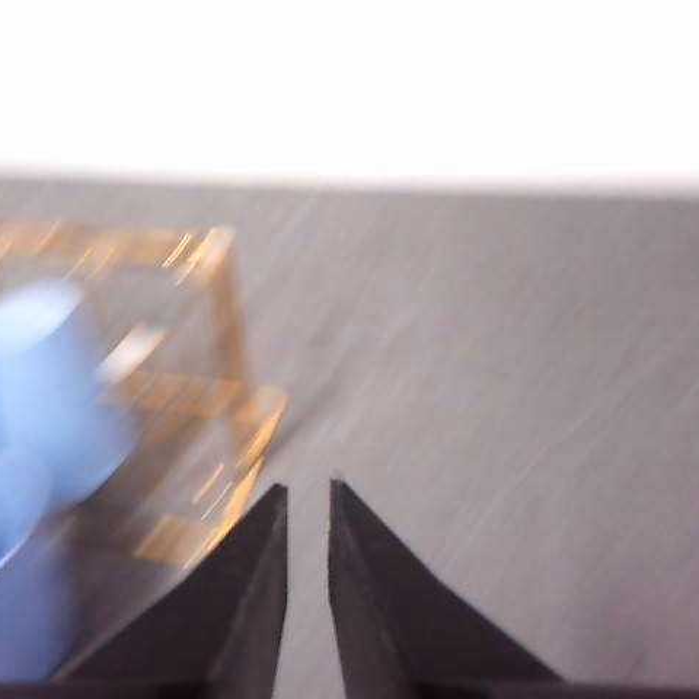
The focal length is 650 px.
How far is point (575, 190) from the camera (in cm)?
71.6
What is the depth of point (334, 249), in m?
0.684
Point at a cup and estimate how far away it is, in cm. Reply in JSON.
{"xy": [37, 345], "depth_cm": 37.2}
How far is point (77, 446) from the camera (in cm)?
40.5
